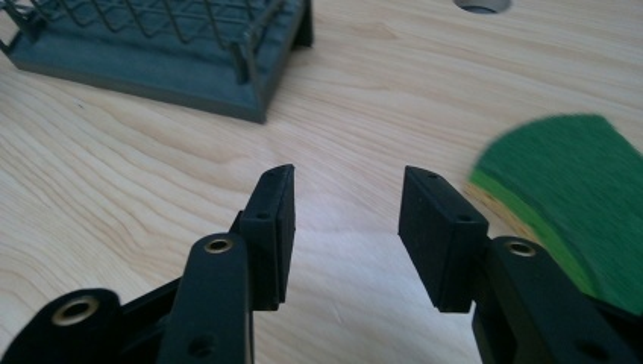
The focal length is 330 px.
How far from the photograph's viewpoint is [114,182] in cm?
19.4

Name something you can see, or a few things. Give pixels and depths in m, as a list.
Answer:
- green sponge [577, 205]: 0.139 m

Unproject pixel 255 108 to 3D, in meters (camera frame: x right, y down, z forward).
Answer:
(-0.041, -0.046, 0.208)

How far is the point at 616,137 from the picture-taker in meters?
0.16

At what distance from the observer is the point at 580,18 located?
10.68 inches

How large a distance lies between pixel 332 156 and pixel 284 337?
0.334ft

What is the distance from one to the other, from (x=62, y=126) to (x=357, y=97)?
0.20 m

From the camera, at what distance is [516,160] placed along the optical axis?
0.15 metres

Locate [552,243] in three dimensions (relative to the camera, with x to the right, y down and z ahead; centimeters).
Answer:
(9.9, 2.6, 14.0)

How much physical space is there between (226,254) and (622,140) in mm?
190

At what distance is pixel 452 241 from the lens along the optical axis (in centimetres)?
7.5

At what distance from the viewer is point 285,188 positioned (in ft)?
0.31

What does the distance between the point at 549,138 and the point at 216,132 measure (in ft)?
0.62

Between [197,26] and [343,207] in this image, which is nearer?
[343,207]

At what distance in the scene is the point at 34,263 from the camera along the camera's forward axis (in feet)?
0.55

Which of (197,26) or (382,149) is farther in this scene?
(197,26)

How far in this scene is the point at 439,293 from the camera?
0.268ft

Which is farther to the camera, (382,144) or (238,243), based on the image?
(382,144)
